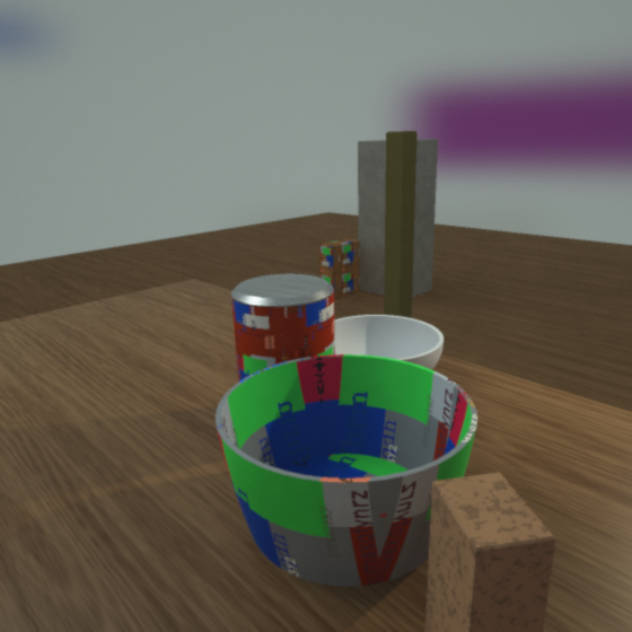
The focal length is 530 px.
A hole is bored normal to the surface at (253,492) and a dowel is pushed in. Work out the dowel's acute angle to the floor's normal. 81°
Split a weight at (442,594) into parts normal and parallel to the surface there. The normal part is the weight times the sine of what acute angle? 0°
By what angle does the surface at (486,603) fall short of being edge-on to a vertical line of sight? 0°
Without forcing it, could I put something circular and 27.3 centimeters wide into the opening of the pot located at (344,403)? no
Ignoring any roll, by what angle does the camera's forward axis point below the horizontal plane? 19°
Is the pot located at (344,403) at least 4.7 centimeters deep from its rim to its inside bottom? yes
